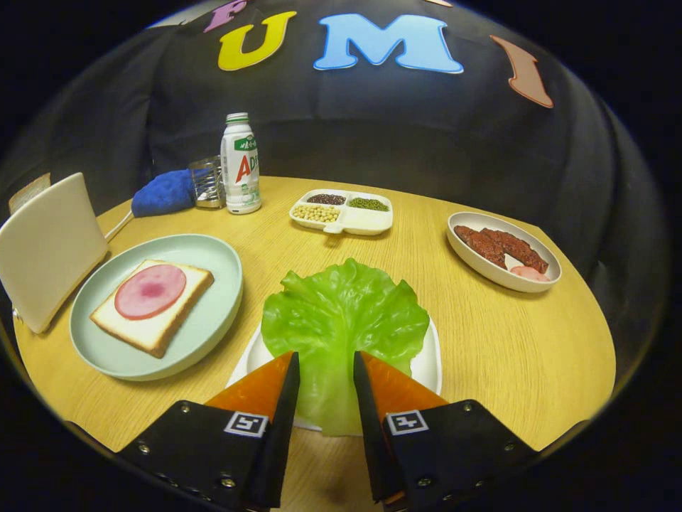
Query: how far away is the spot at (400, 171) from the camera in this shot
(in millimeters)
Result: 583
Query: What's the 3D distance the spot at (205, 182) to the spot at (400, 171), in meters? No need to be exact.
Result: 0.50
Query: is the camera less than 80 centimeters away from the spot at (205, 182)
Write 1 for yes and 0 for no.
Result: 1
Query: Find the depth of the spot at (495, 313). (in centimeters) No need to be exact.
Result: 24
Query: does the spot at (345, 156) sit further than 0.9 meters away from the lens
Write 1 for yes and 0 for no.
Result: 0
